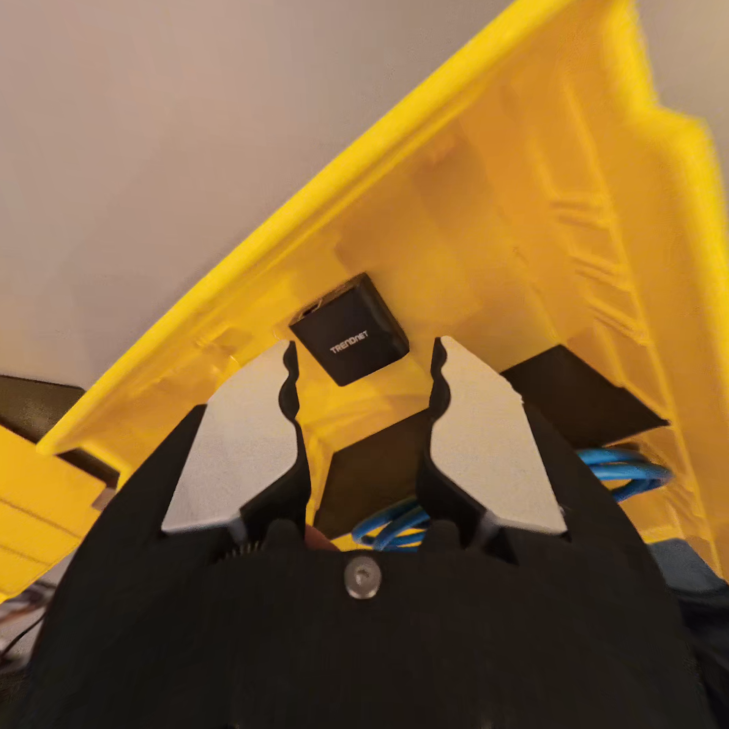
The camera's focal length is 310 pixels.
**Estimate, in the real 3D scene, the distance from pixel (45, 55) to pixel (365, 346). Use metres. Number only.**
0.197

**Measure pixel (184, 591) to pixel (477, 523), straight line. Use metres. Number only.**
0.053

**Does pixel (45, 55) sit beyond the 0.07 meters mark from the camera? True or false?**
true

**How much distance separates the camera from pixel (692, 582) (metres)? Number only.**
0.304

**does the camera sit more than 0.036 meters from pixel (613, 99)
True or false?**
true

